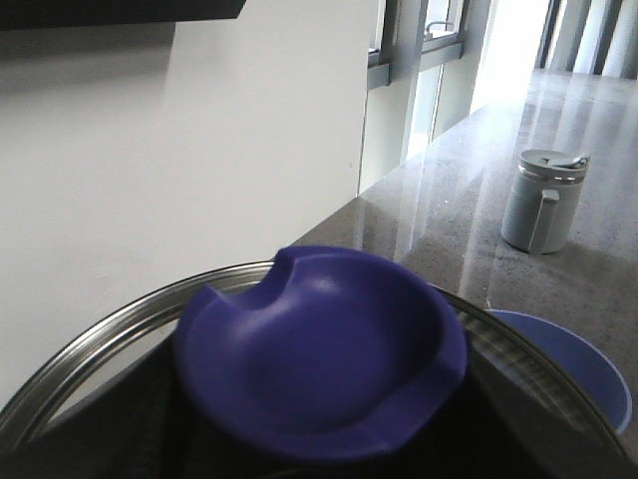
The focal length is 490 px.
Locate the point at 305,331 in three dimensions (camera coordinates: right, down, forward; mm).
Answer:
(-3, 23, 101)

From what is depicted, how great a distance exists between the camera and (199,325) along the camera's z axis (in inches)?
3.68

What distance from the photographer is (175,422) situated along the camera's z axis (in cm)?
8.1

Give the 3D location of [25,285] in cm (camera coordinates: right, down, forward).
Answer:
(-20.0, 4.5, 33.8)

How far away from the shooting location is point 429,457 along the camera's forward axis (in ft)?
0.30

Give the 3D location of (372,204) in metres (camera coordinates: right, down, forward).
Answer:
(0.084, -0.024, 0.784)

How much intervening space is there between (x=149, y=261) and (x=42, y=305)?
95 millimetres

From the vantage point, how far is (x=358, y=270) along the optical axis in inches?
4.34

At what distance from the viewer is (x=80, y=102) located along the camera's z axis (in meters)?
0.34

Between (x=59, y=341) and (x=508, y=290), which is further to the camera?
(x=508, y=290)

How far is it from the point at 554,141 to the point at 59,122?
107.1 centimetres

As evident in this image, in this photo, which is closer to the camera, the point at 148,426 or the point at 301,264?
the point at 148,426

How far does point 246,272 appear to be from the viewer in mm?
208

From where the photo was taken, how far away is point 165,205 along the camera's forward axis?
0.43 m

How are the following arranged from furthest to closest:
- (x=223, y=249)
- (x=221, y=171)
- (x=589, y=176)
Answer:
1. (x=589, y=176)
2. (x=223, y=249)
3. (x=221, y=171)

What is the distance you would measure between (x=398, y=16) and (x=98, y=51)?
4.218 ft

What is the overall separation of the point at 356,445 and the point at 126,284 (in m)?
0.38

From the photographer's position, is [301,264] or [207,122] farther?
[207,122]

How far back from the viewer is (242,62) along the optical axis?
18.43 inches

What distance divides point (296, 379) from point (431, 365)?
0.03 meters

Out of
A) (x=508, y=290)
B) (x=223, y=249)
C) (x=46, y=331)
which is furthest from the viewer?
(x=508, y=290)

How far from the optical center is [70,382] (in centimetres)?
16.3

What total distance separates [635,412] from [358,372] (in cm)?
45.7
